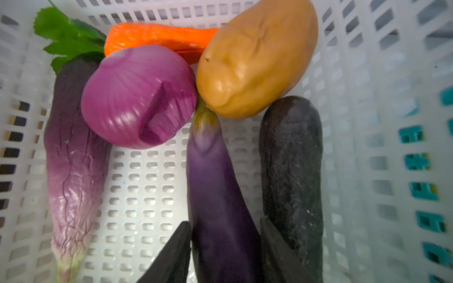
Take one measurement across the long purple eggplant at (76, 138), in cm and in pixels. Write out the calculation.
Real span: about 13.7 cm
Opposite edges: (71, 60), (85, 253)
Apparent span = sqrt((85 - 71)^2 + (253 - 60)^2) = 194 px
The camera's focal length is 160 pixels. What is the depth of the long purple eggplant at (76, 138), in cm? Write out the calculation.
Distance from the camera = focal length * real span / apparent span = 160 * 13.7 / 194 = 11.3 cm
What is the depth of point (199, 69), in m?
0.099
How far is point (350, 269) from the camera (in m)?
0.088
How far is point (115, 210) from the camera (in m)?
0.132
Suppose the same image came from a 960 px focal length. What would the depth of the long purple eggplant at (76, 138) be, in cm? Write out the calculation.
Distance from the camera = focal length * real span / apparent span = 960 * 13.7 / 194 = 67.8 cm
